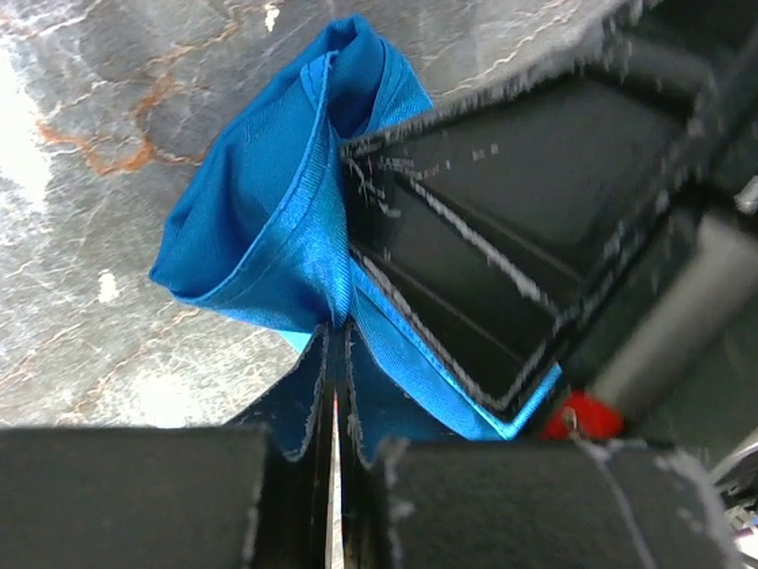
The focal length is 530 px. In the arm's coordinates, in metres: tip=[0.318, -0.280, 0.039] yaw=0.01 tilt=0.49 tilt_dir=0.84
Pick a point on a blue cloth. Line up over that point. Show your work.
Blue cloth: at (247, 206)
Where the gripper would land: (307, 283)
Gap right in the picture ≈ -0.020 m
Gap up in the picture ≈ 0.037 m
Picture right, in the arm's axes = (cos(yaw), sin(yaw)) = (cos(0.01), sin(0.01)) = (1.000, 0.010)
Picture up, in the arm's axes = (-sin(yaw), cos(yaw)) = (-0.010, 1.000)
Move = gap right × picture right + gap up × picture up = -0.020 × (1.000, 0.010) + 0.037 × (-0.010, 1.000) = (-0.020, 0.037) m
Goal = tip + move = (0.318, -0.280) + (-0.020, 0.037) = (0.298, -0.243) m
Distance to move = √((-0.020)² + 0.037²) = 0.042 m
Already lined up (within 0.02 m)? 0.042 ≥ 0.02, so no
